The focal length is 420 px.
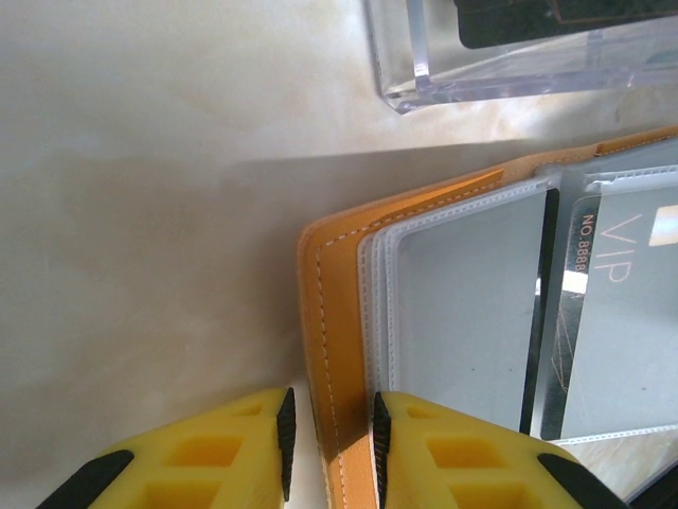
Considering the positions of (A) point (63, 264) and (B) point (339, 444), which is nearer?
(A) point (63, 264)

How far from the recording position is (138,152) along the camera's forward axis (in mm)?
68

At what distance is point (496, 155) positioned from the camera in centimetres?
10.9

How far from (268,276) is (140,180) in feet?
0.101

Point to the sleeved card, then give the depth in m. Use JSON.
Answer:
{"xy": [625, 318], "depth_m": 0.122}

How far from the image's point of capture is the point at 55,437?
0.250 ft

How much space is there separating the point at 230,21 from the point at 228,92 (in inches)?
0.44

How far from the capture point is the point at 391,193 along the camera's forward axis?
0.096 meters

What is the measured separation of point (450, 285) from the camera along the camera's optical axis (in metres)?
0.093

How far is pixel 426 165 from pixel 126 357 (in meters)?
0.076

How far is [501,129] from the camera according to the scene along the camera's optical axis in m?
0.106

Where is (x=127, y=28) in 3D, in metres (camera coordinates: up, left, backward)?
(0.034, 0.031, -0.062)

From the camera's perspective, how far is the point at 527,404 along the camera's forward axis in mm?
123

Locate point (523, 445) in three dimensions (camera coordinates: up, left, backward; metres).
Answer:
(-0.030, -0.030, -0.066)

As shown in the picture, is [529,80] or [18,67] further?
[529,80]

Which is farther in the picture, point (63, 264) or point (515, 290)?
point (515, 290)

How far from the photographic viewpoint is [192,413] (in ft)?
0.291
